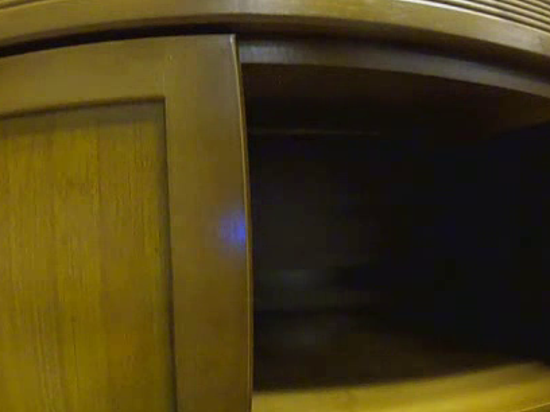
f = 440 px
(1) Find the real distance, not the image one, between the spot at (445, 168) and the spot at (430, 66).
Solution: 308 millimetres
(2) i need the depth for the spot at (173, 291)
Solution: 177 millimetres
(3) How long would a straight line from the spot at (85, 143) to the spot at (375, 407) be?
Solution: 230 millimetres
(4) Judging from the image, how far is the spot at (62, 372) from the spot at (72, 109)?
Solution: 141 millimetres
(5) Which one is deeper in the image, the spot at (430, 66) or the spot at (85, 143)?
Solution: the spot at (430, 66)
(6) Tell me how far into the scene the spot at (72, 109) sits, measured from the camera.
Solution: 177 millimetres
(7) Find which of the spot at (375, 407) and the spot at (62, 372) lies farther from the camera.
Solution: the spot at (375, 407)
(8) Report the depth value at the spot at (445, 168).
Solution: 496 millimetres
